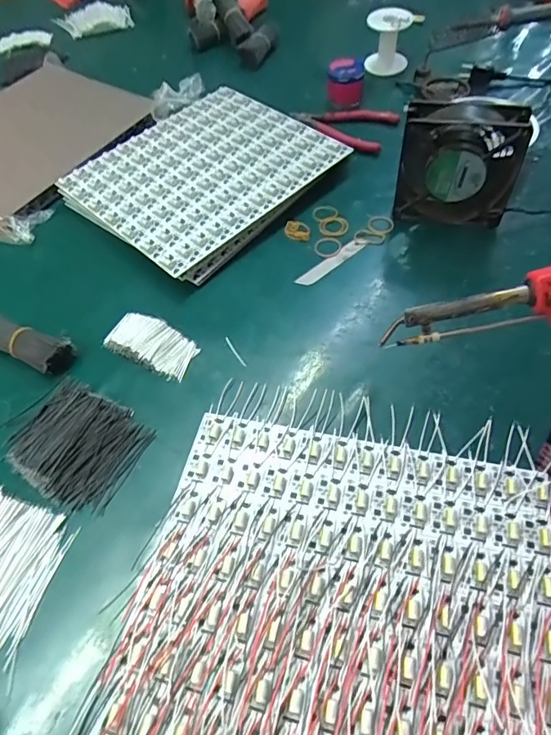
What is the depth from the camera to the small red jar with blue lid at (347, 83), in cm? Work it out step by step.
Opposite edges: (345, 57), (345, 109)
Real size parallel to the image plane ≈ 7.5 cm
Size in pixels = 109 - 57 = 52 px
Focal length ≈ 490 px
Distance = focal length × real size / size in pixels = 490 × 7.5 / 52 = 70.7 cm
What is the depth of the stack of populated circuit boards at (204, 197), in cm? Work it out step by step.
Opposite edges: (56, 184), (351, 150)
Real size parallel to the image plane ≈ 38.3 cm
Size in pixels = √((351 - 56)² + (184 - 150)²) = 297 px
Distance = focal length × real size / size in pixels = 490 × 38.3 / 297 = 63.2 cm
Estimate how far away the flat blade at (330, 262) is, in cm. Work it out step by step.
Opposite edges: (300, 285), (364, 239)
Real size parallel to the image plane ≈ 8.9 cm
Size in pixels = √((364 - 300)² + (285 - 239)²) = 79 px
Distance = focal length × real size / size in pixels = 490 × 8.9 / 79 = 55.2 cm
